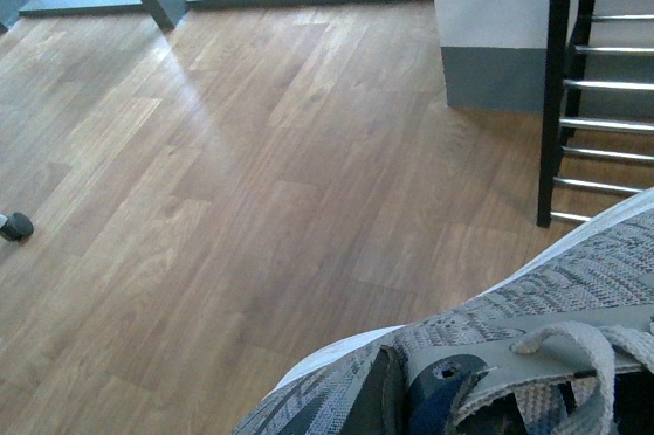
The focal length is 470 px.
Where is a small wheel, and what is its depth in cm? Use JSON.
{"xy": [19, 226], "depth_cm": 94.3}
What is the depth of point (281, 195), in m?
0.84
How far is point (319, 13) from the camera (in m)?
1.13
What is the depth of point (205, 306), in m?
0.74
